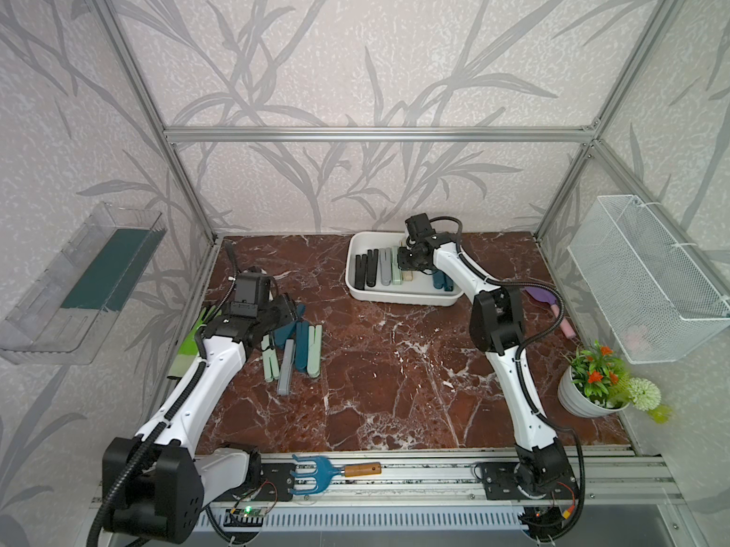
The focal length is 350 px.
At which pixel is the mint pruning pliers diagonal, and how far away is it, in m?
(397, 276), 1.078 m
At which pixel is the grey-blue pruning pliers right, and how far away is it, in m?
(385, 256), 1.137 m
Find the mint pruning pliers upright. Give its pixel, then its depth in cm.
(315, 334), 95.7 cm
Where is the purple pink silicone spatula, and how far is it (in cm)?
(539, 294), 104.8 cm
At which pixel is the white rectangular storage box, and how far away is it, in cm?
(374, 273), 108.5 cm
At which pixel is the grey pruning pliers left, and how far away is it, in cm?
(284, 383), 86.5 cm
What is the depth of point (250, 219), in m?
1.218
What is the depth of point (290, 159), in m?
1.041
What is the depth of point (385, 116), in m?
0.952
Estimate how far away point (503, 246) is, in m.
1.202
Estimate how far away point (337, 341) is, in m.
0.973
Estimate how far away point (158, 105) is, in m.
0.905
